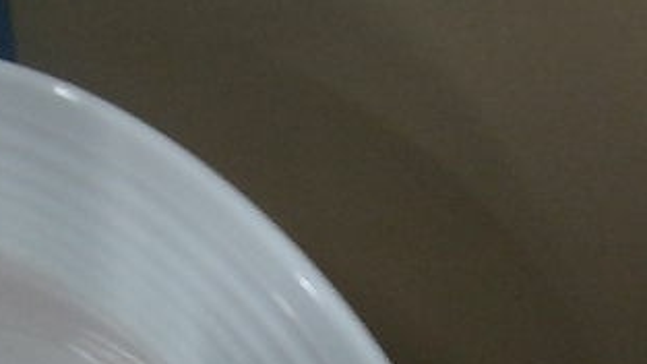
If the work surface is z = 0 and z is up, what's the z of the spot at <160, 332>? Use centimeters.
3.1 cm

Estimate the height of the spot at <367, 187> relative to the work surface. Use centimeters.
0.0 cm

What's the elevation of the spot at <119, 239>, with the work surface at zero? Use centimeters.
3.3 cm

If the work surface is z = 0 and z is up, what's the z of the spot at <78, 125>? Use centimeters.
3.5 cm

